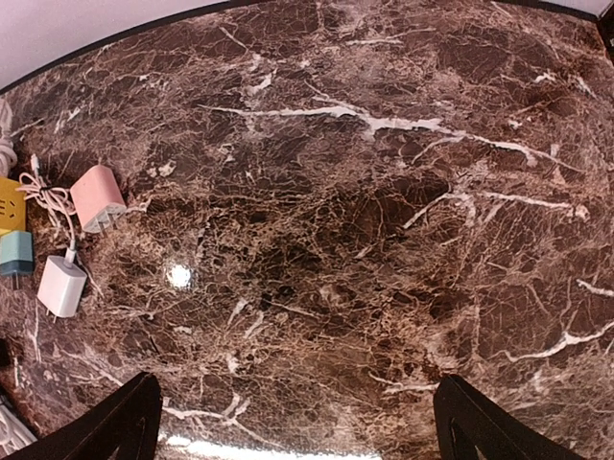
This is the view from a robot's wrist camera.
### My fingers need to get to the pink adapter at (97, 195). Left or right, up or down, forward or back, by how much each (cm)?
Left: 16.6cm / up: 1.2cm / forward: 16.2cm.

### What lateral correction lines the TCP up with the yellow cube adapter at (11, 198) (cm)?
Left: 31.0cm.

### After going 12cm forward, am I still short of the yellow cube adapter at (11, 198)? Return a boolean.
True

